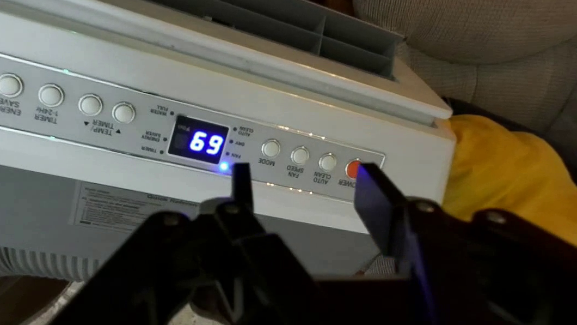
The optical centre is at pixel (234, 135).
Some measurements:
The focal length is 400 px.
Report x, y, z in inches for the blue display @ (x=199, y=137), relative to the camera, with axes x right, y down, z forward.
(-1.0, 0.0, 11.8)

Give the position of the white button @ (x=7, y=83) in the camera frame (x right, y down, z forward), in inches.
(-5.8, -1.4, 10.3)

